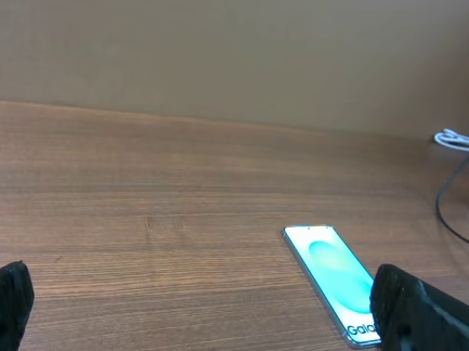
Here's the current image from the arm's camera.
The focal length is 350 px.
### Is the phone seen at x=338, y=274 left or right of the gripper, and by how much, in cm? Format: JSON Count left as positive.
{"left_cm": -13.4}

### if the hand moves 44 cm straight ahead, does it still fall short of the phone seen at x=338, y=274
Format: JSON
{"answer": false}

